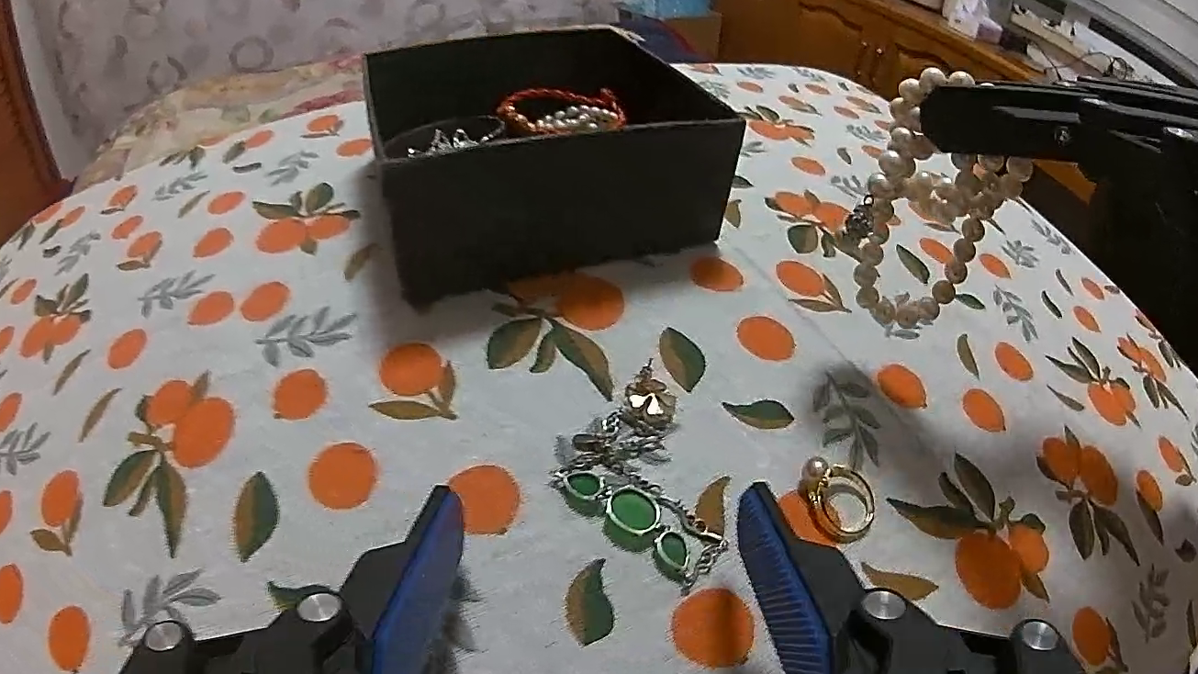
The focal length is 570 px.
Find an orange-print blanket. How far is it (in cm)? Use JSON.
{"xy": [192, 397], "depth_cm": 15.4}
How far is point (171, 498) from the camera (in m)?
0.13
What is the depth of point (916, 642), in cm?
6.4
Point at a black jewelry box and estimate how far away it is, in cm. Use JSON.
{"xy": [503, 210], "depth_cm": 17.7}
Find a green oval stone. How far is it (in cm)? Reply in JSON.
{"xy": [631, 509], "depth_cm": 14.6}
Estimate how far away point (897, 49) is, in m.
1.19
